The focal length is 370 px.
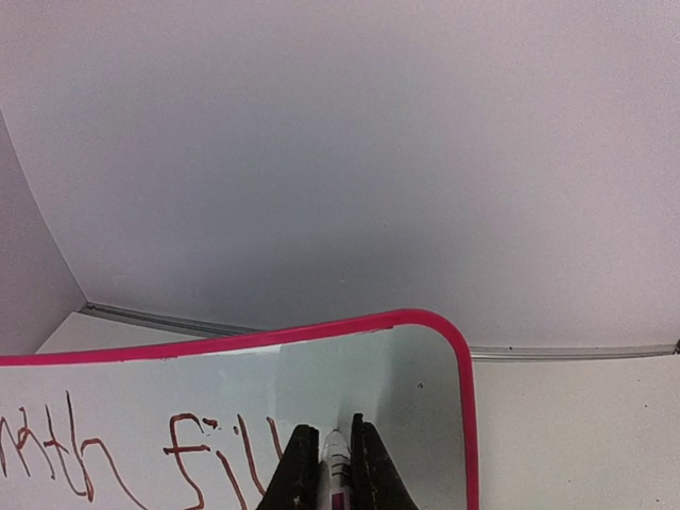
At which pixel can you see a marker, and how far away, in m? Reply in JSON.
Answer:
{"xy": [338, 468], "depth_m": 0.076}

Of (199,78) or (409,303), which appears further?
(409,303)

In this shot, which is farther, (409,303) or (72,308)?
(72,308)

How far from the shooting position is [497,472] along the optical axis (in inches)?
11.87

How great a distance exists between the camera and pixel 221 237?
0.49 metres

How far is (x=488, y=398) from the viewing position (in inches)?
14.95

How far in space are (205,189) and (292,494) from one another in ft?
1.44

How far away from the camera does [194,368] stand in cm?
14.2

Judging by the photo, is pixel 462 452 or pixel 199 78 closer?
pixel 462 452

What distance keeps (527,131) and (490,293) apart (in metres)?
0.20

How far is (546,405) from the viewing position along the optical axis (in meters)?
0.35

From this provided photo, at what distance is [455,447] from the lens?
0.13 meters

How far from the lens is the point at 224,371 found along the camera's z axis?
141 millimetres

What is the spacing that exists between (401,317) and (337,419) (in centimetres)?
4.9

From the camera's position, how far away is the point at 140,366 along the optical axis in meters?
0.14

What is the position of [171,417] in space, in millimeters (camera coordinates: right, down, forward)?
(-72, 72, 142)

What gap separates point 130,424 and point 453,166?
0.35m

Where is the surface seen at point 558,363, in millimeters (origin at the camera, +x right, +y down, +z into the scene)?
(289, 138, 394)
